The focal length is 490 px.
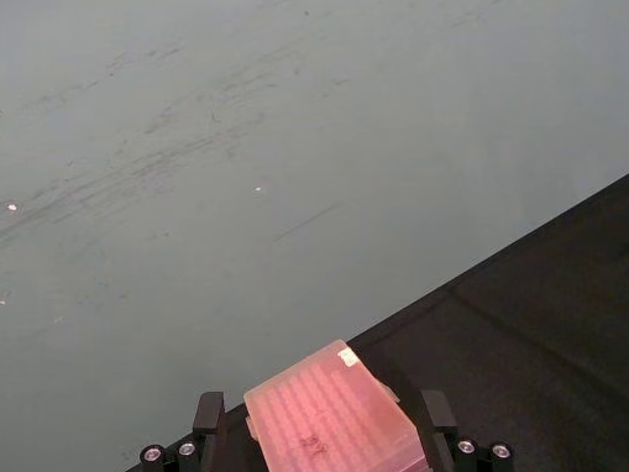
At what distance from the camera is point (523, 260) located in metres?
0.422

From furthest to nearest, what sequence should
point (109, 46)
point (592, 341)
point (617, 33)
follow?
point (617, 33) → point (109, 46) → point (592, 341)

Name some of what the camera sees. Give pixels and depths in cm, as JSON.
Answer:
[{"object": "pink box", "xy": [334, 431], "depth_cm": 25.7}]

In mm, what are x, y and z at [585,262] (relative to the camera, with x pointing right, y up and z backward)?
(213, -21, -391)

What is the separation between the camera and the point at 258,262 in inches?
29.96

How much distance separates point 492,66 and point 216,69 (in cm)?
46.9

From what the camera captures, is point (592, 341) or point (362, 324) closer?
point (592, 341)

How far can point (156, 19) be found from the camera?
62.7 cm

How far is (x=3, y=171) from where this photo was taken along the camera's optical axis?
1.959 feet

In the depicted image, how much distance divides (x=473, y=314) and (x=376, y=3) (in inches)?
21.17

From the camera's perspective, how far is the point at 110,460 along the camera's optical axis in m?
0.738

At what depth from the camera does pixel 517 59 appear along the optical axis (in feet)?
2.763

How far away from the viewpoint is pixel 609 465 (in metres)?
0.247

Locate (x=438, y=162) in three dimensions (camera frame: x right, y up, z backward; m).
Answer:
(0.211, 0.126, -0.841)

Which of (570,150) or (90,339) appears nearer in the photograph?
(90,339)

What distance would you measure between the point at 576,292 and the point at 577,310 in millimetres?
22

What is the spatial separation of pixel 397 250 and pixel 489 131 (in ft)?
0.873

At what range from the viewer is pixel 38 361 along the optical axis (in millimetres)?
662
